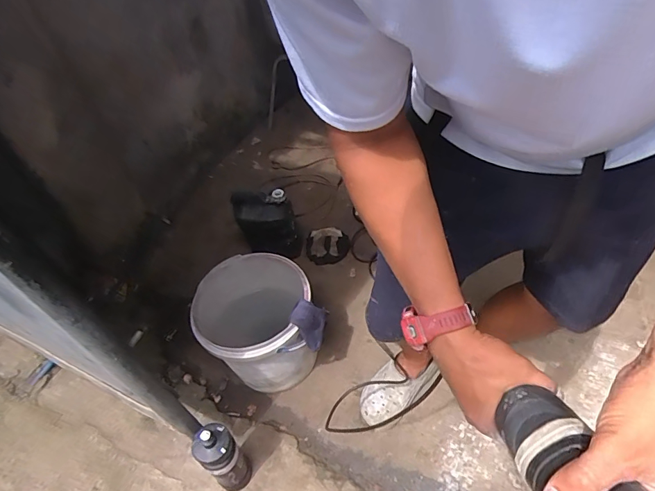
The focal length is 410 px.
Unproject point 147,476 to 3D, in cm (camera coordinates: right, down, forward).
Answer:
(-45.6, 58.5, 103.7)

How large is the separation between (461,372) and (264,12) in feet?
5.342

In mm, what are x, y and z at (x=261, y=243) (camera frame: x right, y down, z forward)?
(-216, -6, 1332)

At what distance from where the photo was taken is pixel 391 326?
697 mm

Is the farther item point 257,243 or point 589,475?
point 257,243

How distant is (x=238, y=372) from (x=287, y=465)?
0.267 m

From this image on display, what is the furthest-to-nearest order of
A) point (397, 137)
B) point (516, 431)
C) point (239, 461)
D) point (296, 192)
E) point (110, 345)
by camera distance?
point (296, 192), point (239, 461), point (110, 345), point (397, 137), point (516, 431)

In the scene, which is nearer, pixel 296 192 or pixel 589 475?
pixel 589 475

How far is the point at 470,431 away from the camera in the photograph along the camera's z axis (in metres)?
1.035

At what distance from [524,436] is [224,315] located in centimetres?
86.9

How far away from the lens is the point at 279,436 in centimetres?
108.3

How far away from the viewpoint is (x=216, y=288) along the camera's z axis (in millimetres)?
1072

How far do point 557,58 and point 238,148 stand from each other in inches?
70.43

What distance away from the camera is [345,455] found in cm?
104.7

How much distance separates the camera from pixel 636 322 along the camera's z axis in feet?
3.734

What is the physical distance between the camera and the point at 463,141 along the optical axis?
20.76 inches

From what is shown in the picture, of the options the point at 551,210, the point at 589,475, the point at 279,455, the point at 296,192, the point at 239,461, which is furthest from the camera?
the point at 296,192

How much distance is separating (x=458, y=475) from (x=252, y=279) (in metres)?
0.719

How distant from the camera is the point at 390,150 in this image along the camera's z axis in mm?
418

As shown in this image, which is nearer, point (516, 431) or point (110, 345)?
point (516, 431)

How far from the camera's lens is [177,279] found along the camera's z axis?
1.556 meters

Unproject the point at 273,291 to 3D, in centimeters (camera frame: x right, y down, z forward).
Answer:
(-16.0, 13.6, 120.6)

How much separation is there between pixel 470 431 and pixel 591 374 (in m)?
0.370
